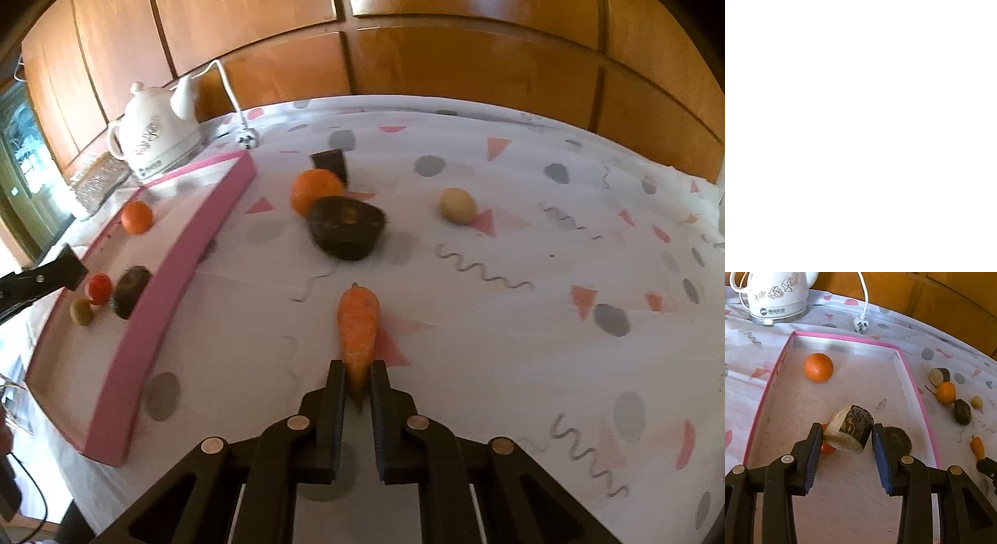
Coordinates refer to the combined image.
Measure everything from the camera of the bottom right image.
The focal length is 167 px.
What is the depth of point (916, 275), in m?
0.36
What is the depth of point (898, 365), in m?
0.27
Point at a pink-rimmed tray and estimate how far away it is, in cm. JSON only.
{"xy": [759, 411], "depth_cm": 14.9}
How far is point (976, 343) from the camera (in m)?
0.43
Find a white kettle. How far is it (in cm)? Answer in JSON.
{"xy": [777, 284], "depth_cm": 26.7}
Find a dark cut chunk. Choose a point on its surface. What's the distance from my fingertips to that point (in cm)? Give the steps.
Where the fingertips would meet: pixel (845, 426), depth ≈ 13.1 cm
Dark cut chunk: pixel (852, 425), depth ≈ 10.5 cm
Forward = object depth - fingertip depth = 10.5 - 13.1 = -2.6 cm
Right of the fingertips ≈ 0.4 cm
Down from the fingertips ≈ -0.8 cm
Total distance = sqrt(forward^2 + right^2 + down^2) = sqrt((-2.6)^2 + 0.4^2 + (-0.8)^2) = 2.7 cm
